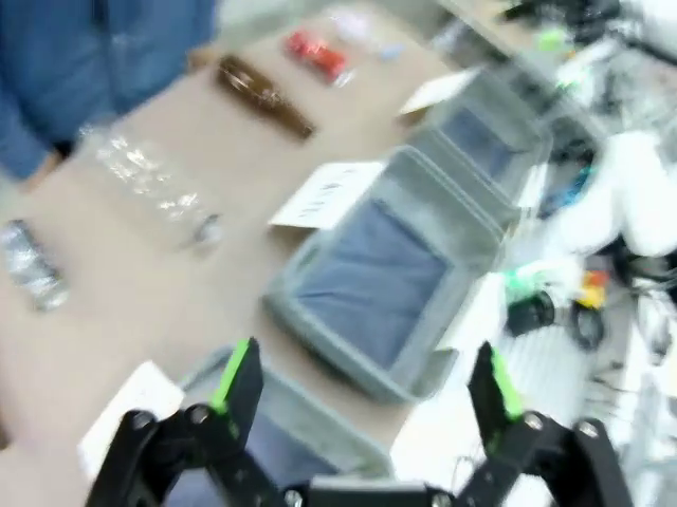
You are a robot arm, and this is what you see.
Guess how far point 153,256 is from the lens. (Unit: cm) 45cm
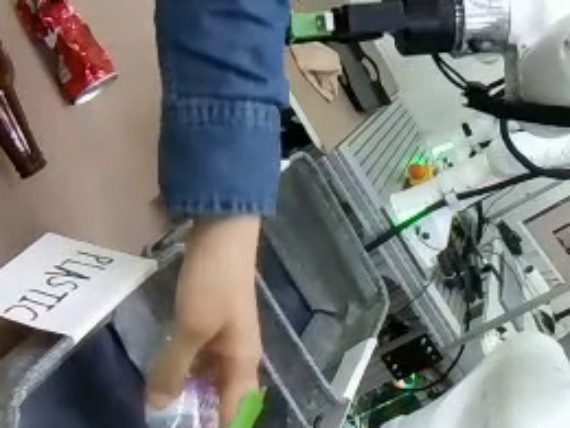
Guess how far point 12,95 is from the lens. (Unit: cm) 65cm
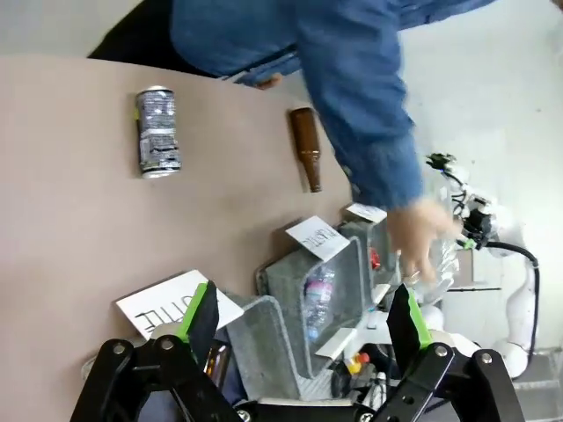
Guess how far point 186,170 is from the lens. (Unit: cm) 49cm
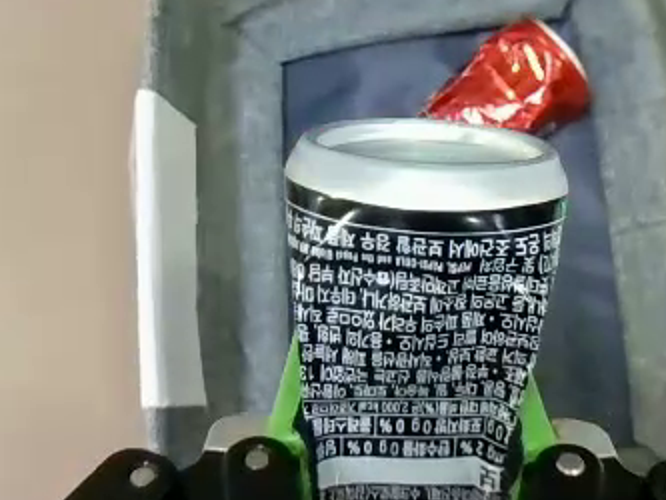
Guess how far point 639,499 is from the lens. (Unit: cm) 10cm
